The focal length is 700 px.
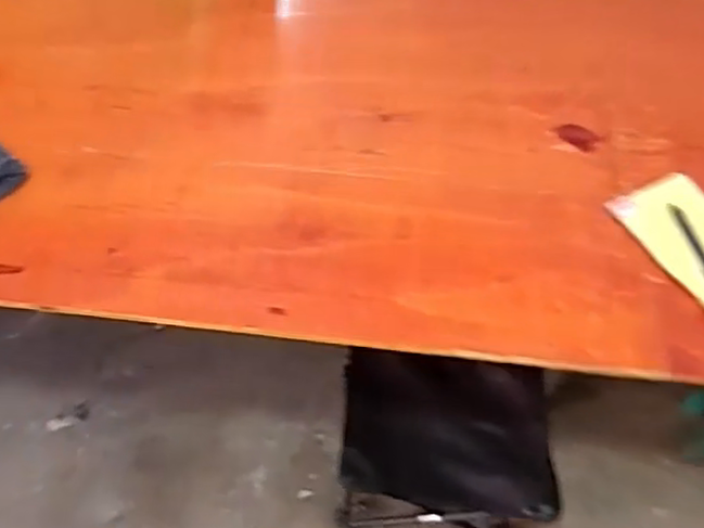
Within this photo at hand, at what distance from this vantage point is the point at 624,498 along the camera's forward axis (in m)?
1.348

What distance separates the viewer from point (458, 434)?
1.098 meters

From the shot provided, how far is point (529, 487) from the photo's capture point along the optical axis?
108.1cm

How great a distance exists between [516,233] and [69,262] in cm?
50.4

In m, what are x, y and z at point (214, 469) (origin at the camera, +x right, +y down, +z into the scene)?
(-0.255, 0.368, 1.307)

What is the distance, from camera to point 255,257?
775 mm

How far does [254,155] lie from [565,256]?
0.372 m

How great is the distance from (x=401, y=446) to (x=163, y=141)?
57.1 cm

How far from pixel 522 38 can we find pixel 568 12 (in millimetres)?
87

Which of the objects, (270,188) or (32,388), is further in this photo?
(32,388)

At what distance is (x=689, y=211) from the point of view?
85.1cm

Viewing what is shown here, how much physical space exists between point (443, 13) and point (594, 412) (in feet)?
2.566

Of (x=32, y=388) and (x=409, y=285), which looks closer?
(x=409, y=285)

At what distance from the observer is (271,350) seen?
1346 mm

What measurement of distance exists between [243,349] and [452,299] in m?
0.643

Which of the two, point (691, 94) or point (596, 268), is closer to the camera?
point (596, 268)

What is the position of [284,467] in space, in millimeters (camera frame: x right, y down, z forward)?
(-128, 365, 1325)

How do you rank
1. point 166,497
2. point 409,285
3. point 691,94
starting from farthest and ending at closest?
point 166,497, point 691,94, point 409,285

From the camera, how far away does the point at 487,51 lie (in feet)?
3.085

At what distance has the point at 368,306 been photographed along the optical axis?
2.544 feet

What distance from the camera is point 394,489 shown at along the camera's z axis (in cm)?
107.1

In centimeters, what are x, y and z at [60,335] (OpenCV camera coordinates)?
(-57.9, 14.0, 136.1)

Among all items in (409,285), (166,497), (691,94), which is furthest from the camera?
(166,497)
